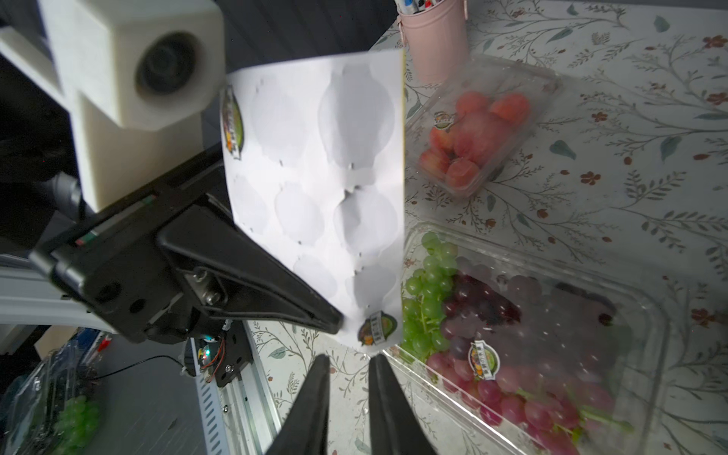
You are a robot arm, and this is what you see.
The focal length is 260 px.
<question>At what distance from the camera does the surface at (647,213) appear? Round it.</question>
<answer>25 centimeters.</answer>
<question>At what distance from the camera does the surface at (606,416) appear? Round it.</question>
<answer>19 centimeters.</answer>
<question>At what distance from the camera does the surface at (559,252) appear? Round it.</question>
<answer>27 centimeters.</answer>
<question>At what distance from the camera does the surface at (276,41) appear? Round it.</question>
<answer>55 centimeters.</answer>
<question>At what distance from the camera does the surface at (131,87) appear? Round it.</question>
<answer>7 centimeters.</answer>
